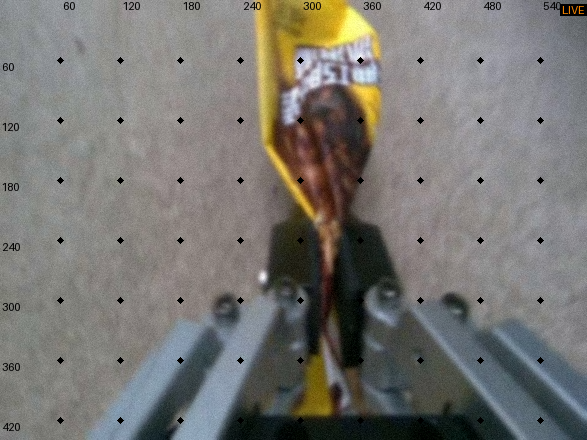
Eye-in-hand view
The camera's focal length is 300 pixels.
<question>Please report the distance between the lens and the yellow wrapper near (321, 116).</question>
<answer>129 mm from the camera.</answer>
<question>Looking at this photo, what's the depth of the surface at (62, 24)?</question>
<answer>201 mm, roughly.</answer>
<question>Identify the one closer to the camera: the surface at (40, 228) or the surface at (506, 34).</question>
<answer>It's the surface at (40, 228).</answer>
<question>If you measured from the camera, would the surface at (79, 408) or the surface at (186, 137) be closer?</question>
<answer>It's the surface at (79, 408).</answer>
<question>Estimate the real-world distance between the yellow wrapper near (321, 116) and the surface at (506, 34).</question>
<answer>Around 150 mm.</answer>
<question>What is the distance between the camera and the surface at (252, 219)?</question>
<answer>Its depth is about 157 mm.</answer>
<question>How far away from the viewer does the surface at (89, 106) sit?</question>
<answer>I'd say 180 mm.</answer>
